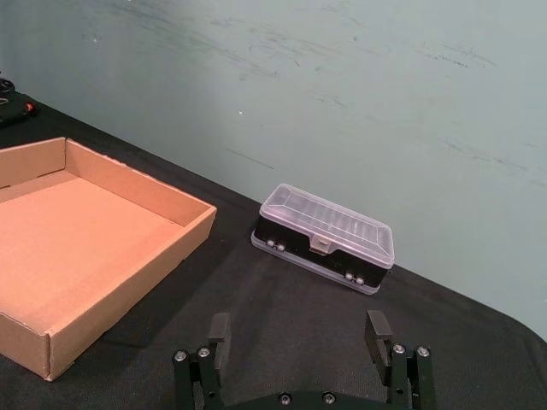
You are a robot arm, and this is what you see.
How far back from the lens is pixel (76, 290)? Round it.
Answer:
10 inches.
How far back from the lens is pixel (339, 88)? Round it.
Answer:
25 inches.
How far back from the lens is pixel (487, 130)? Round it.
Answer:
23 inches.
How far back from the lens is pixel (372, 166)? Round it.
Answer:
27 inches.
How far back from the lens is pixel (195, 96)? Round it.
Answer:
30 inches.
